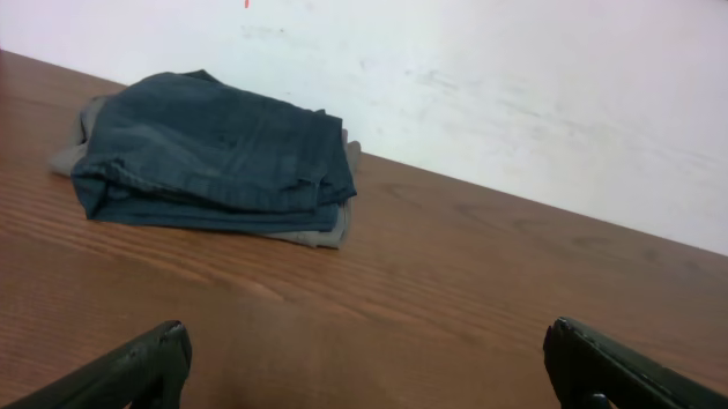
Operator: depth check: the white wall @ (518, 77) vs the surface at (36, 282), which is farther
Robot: the white wall @ (518, 77)
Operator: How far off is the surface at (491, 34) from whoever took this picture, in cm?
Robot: 51.1cm
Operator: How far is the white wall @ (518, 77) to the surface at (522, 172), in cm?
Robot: 15.6cm
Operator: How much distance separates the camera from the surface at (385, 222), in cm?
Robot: 45.7cm
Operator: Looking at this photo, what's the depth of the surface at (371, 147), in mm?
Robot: 605mm
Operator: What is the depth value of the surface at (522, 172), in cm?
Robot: 61.3cm
